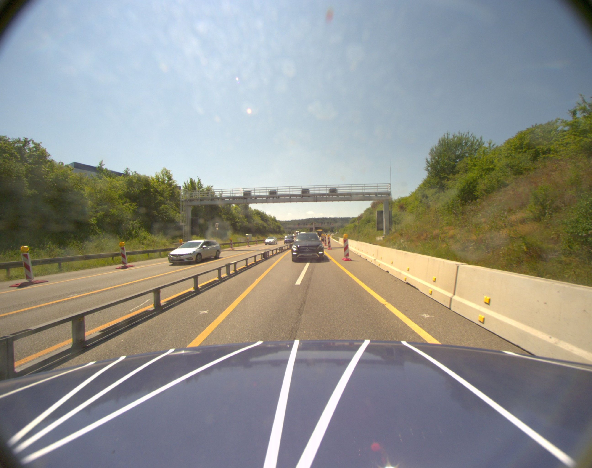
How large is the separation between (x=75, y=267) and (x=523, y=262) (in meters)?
22.0

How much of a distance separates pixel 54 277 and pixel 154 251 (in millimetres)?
7843

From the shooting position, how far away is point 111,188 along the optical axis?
84.7 ft

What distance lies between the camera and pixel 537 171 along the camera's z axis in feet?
43.9

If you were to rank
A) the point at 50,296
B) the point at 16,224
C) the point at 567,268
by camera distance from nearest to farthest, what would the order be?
the point at 567,268, the point at 50,296, the point at 16,224

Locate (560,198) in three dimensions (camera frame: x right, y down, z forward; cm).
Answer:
(1079, -154, 852)

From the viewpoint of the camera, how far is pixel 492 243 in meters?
8.76

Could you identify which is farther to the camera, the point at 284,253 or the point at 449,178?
the point at 449,178

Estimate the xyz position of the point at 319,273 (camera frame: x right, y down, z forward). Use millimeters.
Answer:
(933, 1587, 8799)

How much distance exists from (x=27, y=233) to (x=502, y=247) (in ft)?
93.4

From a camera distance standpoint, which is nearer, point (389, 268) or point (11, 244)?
point (389, 268)

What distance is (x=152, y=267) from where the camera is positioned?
41.7 ft

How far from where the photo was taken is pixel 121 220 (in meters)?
21.6

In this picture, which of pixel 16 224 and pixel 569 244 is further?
pixel 16 224

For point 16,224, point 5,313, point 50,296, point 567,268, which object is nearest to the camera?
point 5,313

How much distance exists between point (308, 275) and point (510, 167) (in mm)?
17976

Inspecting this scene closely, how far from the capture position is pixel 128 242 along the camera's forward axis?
20.7 meters

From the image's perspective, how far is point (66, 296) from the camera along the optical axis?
22.1ft

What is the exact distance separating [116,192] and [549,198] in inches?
1554

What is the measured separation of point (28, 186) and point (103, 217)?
5.91 meters

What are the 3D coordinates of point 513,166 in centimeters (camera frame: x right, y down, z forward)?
(1568, -503, 1507)

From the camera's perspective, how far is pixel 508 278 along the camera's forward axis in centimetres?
606

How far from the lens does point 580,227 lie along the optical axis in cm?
605
